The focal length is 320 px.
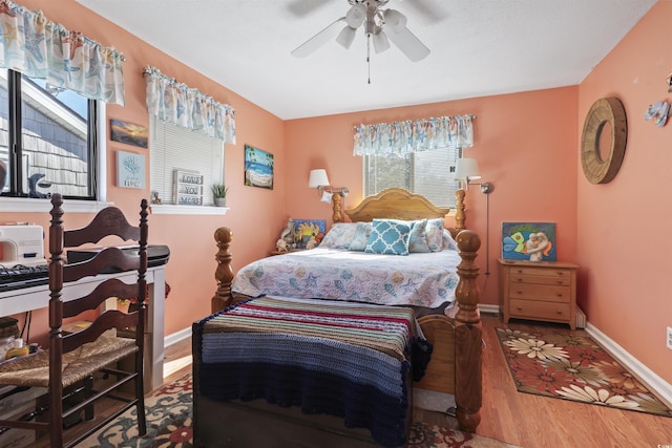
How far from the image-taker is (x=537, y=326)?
3.26 metres

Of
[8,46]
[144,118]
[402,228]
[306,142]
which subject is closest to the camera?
[8,46]

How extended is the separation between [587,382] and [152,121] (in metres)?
3.81

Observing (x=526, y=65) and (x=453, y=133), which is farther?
(x=453, y=133)

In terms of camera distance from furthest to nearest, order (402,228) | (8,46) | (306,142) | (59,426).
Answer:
(306,142) → (402,228) → (8,46) → (59,426)

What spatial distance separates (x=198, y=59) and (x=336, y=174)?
84.3 inches

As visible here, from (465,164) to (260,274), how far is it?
8.32ft

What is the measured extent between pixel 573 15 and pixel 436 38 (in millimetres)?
917

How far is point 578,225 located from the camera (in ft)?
11.4

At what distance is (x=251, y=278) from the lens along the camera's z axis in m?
2.38

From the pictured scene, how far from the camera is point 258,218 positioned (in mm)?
4133

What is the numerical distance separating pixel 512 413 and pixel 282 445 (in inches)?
52.4

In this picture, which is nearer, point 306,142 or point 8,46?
point 8,46

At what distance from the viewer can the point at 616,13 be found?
2.23 metres

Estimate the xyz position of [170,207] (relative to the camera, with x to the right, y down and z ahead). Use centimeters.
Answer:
(-144, -15, 280)

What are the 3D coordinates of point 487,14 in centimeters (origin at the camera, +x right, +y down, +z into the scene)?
(105, -146, 223)

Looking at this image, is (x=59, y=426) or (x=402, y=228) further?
(x=402, y=228)

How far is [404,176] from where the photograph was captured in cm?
416

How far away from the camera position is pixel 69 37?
2.05 meters

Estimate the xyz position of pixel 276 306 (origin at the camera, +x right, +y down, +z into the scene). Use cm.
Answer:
(-36, 50, 195)

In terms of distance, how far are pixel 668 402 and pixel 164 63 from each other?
4.33 metres

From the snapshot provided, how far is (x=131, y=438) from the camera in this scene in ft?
5.46

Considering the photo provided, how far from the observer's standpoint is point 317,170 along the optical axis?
4285 millimetres
